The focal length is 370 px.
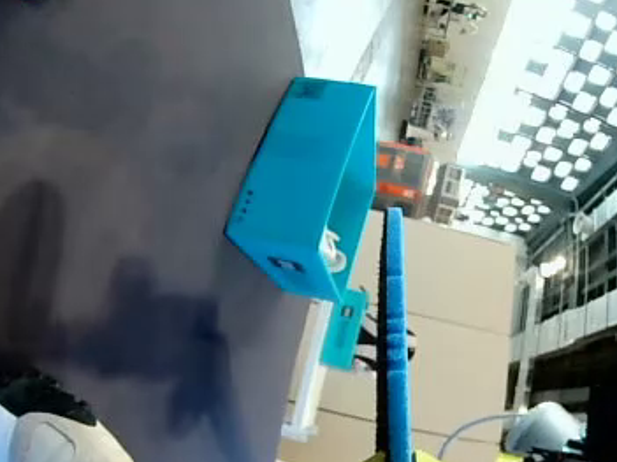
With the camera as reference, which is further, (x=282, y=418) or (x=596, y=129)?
(x=596, y=129)

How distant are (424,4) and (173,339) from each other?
703.8 centimetres

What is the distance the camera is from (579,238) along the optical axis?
593.1 centimetres

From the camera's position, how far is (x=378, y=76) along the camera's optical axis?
4592mm

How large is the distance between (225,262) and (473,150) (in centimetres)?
768.9

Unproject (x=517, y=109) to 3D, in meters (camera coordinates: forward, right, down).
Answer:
(6.089, 3.767, -2.537)

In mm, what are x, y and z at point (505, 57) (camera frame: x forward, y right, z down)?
(5446, 3159, -3296)

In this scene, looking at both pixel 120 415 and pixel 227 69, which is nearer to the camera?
pixel 120 415

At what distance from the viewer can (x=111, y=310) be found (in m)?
0.314

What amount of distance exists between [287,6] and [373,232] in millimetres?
2451

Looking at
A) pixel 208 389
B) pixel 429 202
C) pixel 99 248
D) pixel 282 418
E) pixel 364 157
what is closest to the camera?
pixel 99 248

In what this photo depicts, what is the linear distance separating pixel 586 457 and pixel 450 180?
4458 mm

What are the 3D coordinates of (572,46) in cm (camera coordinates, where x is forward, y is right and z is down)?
(458.1, 401.4, -345.3)

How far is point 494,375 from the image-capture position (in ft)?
6.858

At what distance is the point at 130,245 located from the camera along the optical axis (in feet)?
1.092

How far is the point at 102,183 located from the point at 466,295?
100.44 inches

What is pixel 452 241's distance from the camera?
2690 millimetres

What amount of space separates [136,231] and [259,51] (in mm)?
292

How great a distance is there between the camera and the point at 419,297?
2475 millimetres

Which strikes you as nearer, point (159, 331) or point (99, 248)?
point (99, 248)

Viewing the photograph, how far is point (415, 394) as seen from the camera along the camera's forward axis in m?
2.114

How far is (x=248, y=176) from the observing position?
21.47 inches

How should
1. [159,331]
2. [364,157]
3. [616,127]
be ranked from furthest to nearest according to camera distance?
[616,127], [364,157], [159,331]
